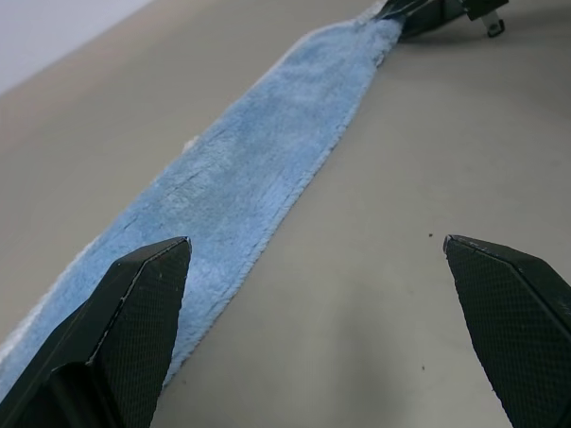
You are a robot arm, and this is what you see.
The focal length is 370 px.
the depth at point 397,196?
Around 18.8 centimetres.
Point 18,319 further away than point 389,116?
No.
what depth is point 223,301 at
Around 17.2 centimetres.
Point 266,260 and point 450,406: which of them is farther from the lens?
Point 266,260.
Say the depth of point 461,282.
Around 9.6 centimetres.
how far between point 450,406 and point 461,282
Around 5.4 centimetres.
Could you work out the distance between point 389,116 and point 18,319?
Around 23.8 centimetres.
Measure how far point 397,196 and point 223,301 are from each other.
Around 10.0 centimetres.
